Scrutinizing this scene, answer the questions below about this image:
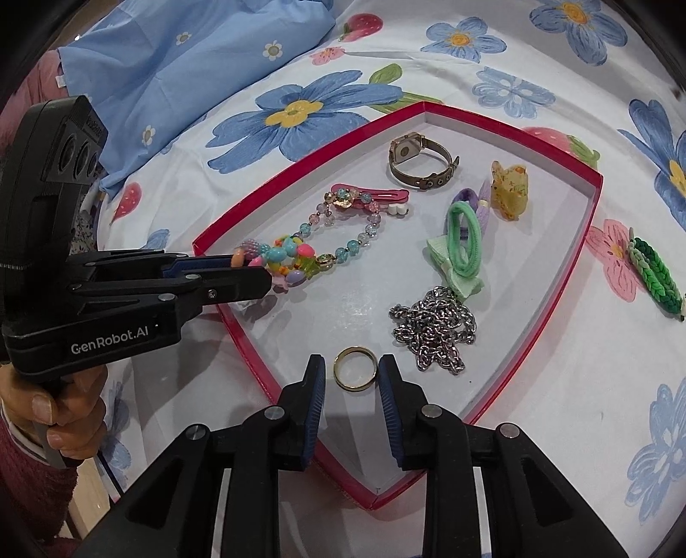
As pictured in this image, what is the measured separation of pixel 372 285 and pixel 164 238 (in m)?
0.182

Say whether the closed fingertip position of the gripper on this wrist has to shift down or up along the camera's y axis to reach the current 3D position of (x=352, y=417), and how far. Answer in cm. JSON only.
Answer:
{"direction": "down", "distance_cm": 2.3}

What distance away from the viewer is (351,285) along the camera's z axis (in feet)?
0.520

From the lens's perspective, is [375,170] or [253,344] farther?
[375,170]

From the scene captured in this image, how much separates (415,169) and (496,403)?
188mm

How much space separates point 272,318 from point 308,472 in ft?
0.303

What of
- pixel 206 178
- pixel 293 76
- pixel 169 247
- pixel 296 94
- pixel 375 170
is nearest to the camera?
pixel 169 247

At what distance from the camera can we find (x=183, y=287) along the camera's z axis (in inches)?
3.96

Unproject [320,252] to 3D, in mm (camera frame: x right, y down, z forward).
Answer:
(-19, -29, 176)

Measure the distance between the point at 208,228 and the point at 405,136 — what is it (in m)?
0.184

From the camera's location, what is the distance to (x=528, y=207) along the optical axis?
0.526 feet

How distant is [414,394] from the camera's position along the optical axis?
0.091m

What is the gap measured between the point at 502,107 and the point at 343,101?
20.9cm

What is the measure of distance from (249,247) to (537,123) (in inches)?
13.18

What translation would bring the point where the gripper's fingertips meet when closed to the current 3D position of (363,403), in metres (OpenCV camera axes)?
(0.006, 0.016, -0.007)

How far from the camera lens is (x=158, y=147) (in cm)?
36.0

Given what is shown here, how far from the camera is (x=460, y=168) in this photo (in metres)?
0.195

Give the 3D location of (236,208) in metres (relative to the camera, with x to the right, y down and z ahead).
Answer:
(-0.090, -0.069, 0.191)

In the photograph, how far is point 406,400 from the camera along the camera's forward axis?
86mm

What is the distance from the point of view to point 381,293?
0.498 ft

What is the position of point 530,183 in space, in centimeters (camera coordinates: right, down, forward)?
(15.5, -9.5, 17.1)

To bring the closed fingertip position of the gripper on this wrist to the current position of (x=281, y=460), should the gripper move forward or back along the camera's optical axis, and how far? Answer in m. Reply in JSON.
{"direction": "back", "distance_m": 0.063}

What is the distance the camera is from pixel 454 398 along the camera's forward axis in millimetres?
113

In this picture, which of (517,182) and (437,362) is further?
(517,182)

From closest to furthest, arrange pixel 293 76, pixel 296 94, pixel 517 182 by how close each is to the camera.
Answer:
pixel 517 182 < pixel 296 94 < pixel 293 76

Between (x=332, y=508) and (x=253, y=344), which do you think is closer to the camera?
(x=332, y=508)

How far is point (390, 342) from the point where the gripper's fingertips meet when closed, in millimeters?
25
